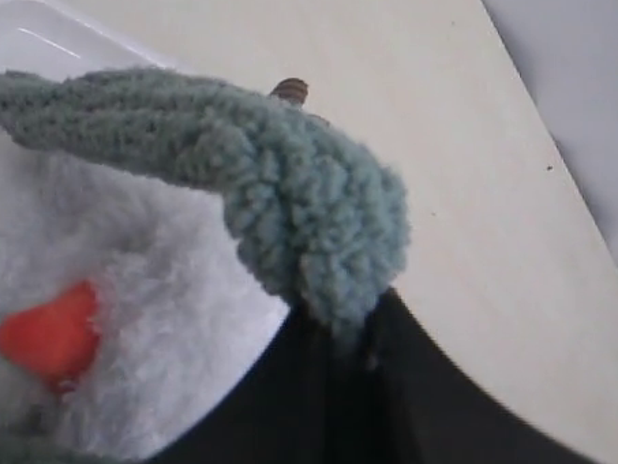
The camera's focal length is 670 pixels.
Need depth of pixel (418, 44) from the camera.
Answer: 50.8 cm.
Need depth of pixel (269, 280) from the camera.
Answer: 11.4 cm.
Need depth of pixel (439, 243) from the camera.
Answer: 54.3 cm.
Need depth of pixel (288, 350) from the camera.
Answer: 9.4 cm.
Need depth of pixel (591, 206) from the camera.
Answer: 69.7 cm.
Need depth of pixel (540, 53) from the camera.
Answer: 57.2 cm.
Looking at this photo, what's the depth of pixel (465, 255)?
Answer: 56.7 cm.
